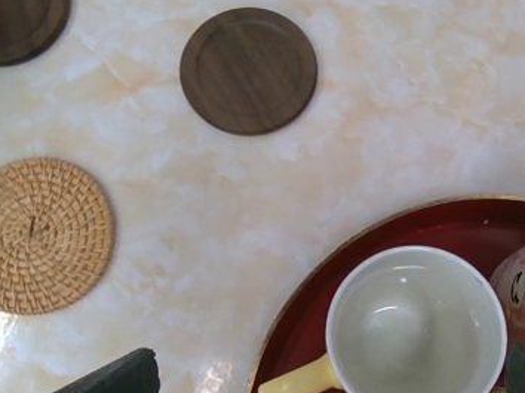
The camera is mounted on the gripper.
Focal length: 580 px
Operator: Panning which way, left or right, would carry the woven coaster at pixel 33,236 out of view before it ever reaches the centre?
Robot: right
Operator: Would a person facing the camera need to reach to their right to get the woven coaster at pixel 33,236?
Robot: yes
